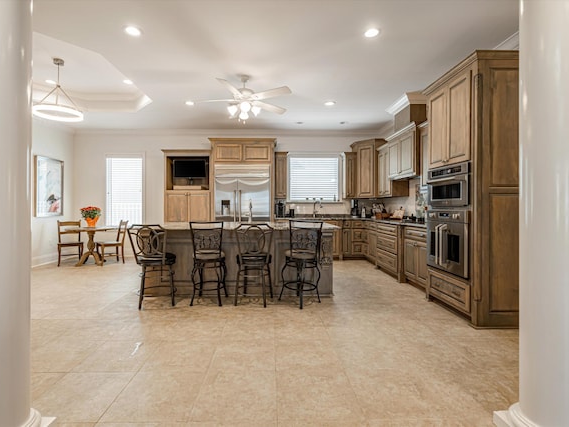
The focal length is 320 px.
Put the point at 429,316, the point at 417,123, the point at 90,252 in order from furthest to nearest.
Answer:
1. the point at 90,252
2. the point at 417,123
3. the point at 429,316

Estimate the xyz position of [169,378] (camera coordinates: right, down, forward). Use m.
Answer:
(-0.76, 1.09, 2.09)

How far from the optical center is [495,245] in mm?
3044

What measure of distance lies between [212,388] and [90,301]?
2.68 m

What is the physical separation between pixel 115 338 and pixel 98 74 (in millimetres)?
4073

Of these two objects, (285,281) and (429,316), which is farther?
(285,281)

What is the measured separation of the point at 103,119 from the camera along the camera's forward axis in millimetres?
6406

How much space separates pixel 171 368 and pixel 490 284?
113 inches

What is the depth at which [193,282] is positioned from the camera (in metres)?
3.78

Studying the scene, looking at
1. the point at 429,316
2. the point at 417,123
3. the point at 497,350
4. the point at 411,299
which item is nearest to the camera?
the point at 497,350

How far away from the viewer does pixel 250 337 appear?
279 centimetres

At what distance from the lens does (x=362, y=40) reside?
138 inches

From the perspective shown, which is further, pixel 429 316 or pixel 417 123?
pixel 417 123

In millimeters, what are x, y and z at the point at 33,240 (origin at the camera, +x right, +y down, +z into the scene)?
(-4884, 526, 6049)

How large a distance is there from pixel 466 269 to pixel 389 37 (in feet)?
8.26

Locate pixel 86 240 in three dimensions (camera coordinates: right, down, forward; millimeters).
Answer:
(-4593, 627, 7252)

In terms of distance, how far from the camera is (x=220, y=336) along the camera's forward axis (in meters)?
2.80

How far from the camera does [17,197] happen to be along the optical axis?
4.43 ft

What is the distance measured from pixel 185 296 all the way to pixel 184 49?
299 centimetres

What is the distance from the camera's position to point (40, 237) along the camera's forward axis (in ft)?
20.5

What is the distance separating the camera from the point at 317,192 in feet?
25.1

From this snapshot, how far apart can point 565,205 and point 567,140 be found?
0.92ft
